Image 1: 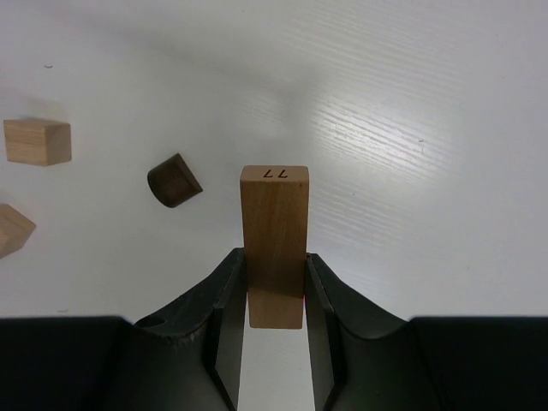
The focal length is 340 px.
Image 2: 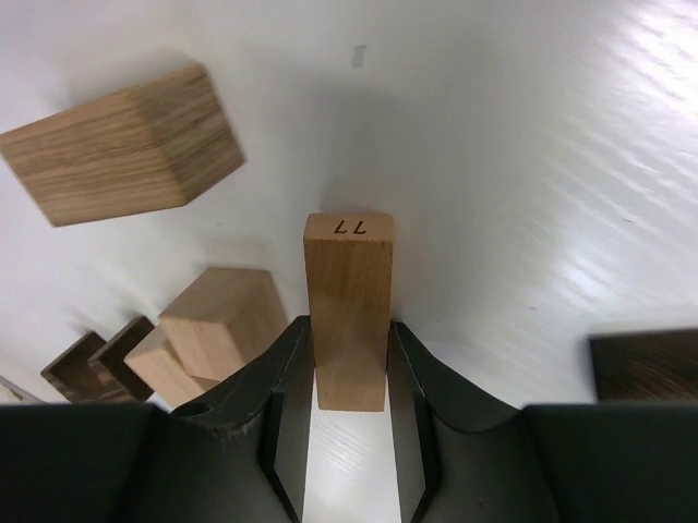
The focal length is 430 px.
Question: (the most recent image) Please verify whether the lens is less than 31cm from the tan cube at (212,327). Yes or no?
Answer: yes

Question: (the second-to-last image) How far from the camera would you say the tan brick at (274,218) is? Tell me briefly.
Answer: Roughly 12.3cm.

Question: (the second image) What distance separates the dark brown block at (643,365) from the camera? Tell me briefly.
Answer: 12.3cm.

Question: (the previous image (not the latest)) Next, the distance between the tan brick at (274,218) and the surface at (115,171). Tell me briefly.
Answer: ~20.0cm

